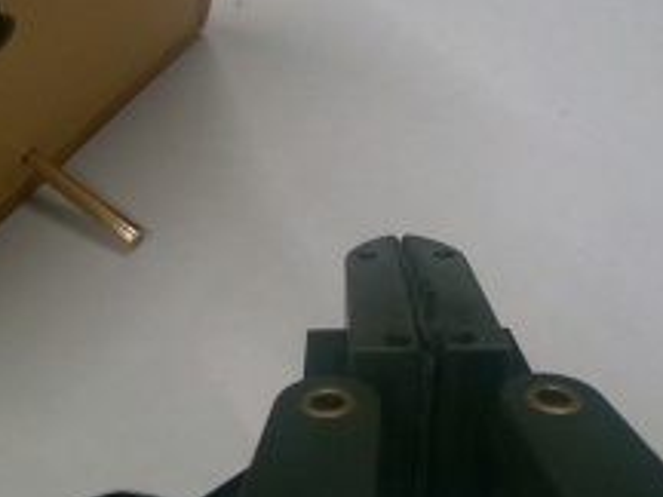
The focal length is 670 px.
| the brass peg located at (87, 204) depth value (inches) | 8 |
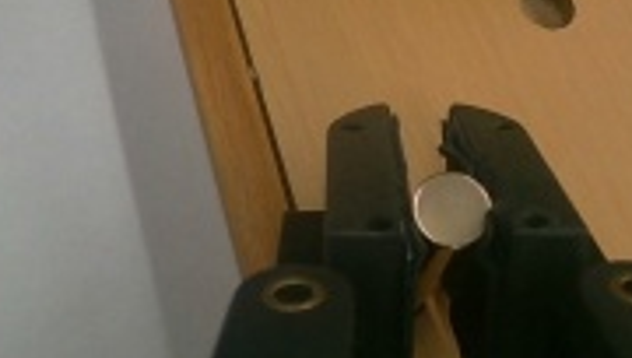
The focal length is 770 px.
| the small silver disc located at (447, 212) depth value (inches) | 3 |
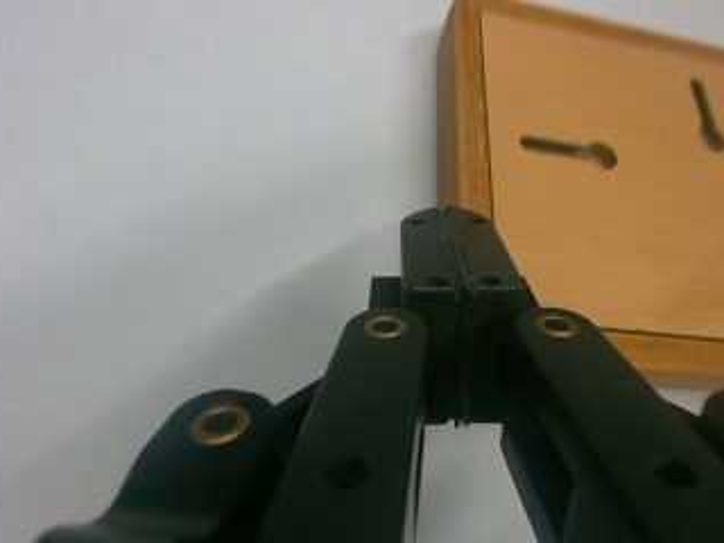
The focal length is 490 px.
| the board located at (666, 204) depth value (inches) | 6 |
